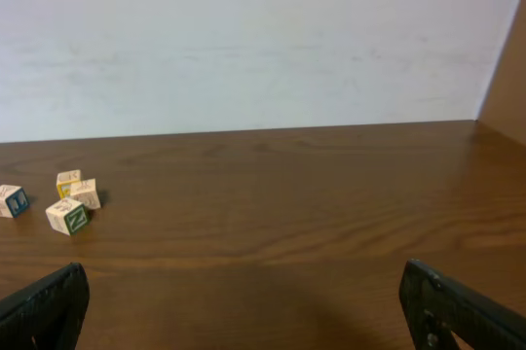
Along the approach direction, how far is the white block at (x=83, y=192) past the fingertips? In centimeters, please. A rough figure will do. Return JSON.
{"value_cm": 27}

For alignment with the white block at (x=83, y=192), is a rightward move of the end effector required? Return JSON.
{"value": false}

